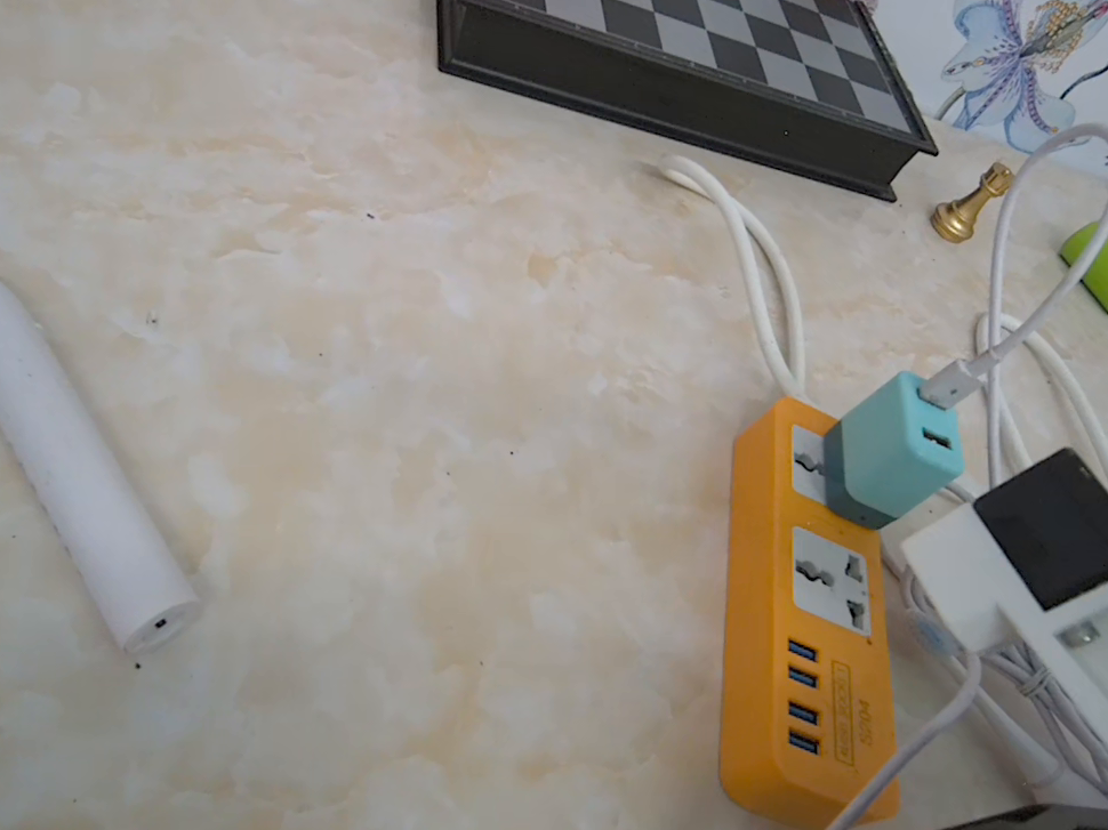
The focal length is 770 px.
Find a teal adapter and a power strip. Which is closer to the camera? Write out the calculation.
Teal adapter: at (894, 458), depth ≈ 28.0 cm
Power strip: at (810, 725), depth ≈ 25.5 cm
Comparison: 25.5 < 28.0
Answer: power strip
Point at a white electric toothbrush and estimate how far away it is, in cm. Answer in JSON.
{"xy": [118, 548], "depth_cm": 22.0}
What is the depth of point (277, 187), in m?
0.338
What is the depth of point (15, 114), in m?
0.312
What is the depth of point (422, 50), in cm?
42.3
